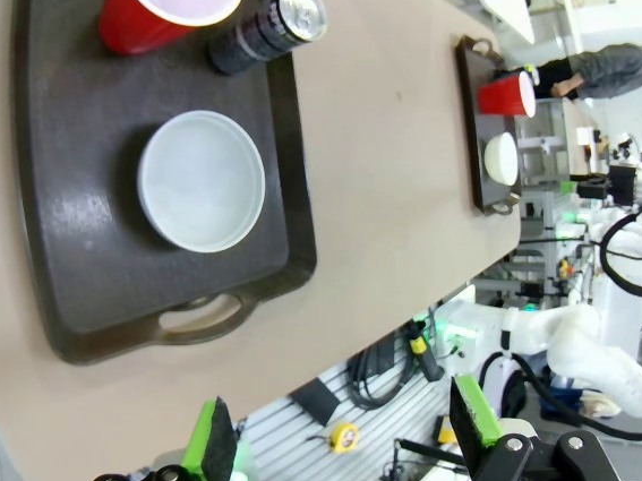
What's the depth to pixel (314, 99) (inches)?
19.3
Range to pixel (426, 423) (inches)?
39.6
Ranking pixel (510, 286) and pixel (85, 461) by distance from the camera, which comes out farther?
pixel (510, 286)
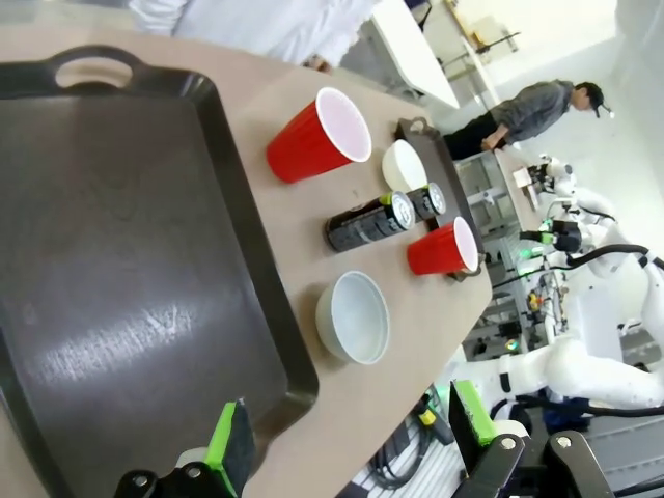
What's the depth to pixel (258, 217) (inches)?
15.6
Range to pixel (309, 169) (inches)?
18.0
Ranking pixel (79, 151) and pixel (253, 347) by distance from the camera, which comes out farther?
pixel (253, 347)
